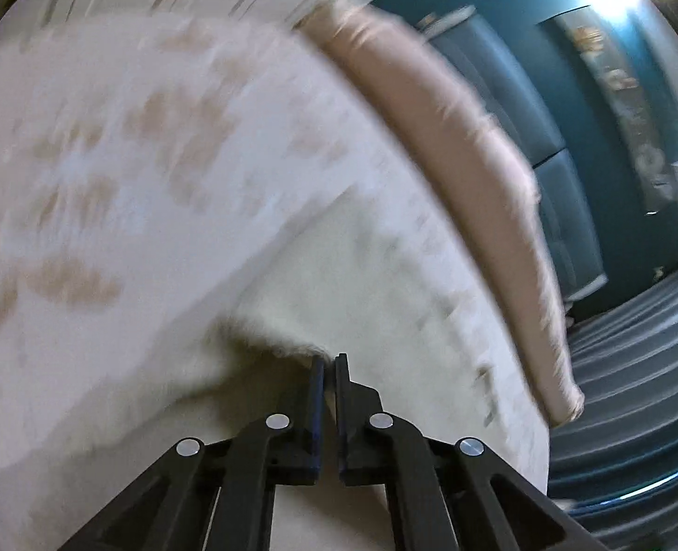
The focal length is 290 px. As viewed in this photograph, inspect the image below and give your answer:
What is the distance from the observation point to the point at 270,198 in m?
0.22

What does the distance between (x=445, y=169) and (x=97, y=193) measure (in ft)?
1.98

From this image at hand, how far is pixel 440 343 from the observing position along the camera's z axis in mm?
333

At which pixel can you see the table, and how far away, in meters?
(331, 526), 0.138 meters

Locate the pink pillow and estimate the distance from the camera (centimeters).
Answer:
(471, 166), 54.4 centimeters

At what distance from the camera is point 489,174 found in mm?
543

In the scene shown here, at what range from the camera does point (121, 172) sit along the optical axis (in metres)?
0.13

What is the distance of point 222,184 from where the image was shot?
0.624 feet

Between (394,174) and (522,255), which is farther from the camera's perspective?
(522,255)

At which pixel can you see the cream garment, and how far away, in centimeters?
(144, 190), 14.1 centimeters

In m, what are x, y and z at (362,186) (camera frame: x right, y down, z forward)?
(0.030, -0.111, 0.349)

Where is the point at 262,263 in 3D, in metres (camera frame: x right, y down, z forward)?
(-0.051, -0.008, 0.192)

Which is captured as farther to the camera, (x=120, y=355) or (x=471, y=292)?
(x=471, y=292)

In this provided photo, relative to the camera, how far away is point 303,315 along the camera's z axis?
0.597 ft

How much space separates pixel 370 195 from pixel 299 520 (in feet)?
1.13

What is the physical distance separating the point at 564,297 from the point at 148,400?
2146 millimetres

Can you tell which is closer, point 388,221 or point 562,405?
point 388,221

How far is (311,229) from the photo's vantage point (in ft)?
0.78

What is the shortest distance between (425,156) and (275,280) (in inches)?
20.09

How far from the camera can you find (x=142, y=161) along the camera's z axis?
145 millimetres
